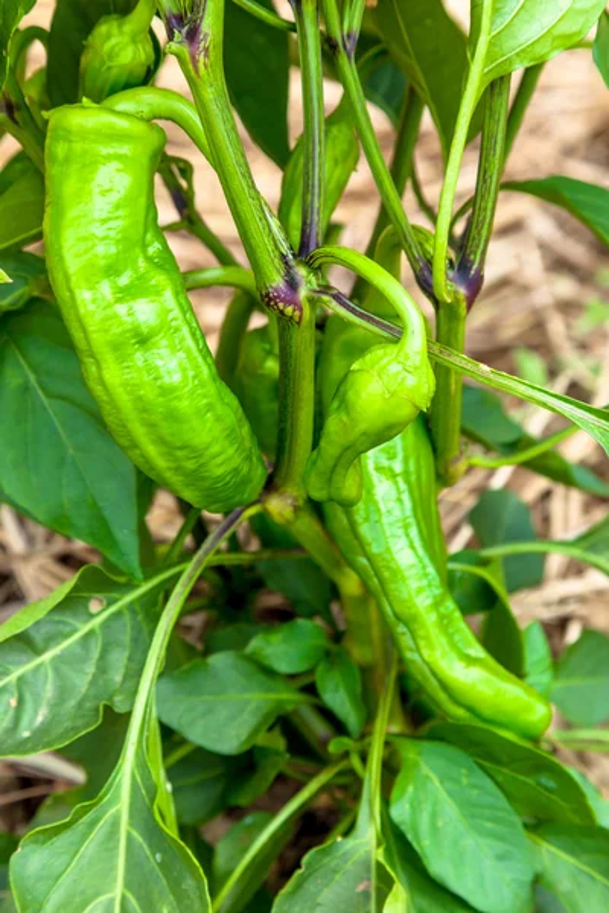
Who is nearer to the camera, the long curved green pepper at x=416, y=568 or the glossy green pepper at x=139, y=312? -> The glossy green pepper sits closer.
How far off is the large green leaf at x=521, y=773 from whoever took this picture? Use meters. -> It's 0.444 m away.
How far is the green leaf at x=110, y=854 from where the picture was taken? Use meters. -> Around 0.414 m.
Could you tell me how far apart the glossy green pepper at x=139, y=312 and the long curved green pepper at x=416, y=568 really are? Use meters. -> My estimate is 0.120 m.
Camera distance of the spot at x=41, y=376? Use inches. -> 17.1 in from the camera.
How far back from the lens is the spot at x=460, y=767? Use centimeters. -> Its depth is about 44.3 cm.
